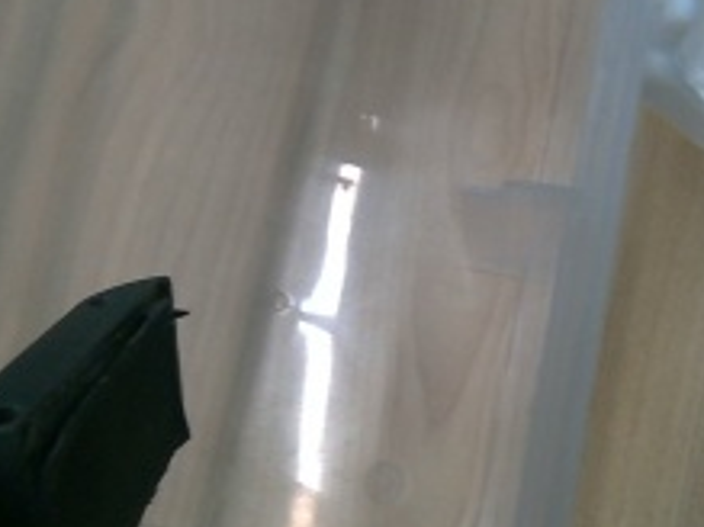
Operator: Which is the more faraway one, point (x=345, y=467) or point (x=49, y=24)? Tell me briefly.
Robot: I'd go with point (x=49, y=24).
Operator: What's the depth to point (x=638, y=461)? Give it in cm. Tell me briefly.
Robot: Estimated at 18.7 cm.
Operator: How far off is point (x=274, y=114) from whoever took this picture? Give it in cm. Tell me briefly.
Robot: It's 21.8 cm away.
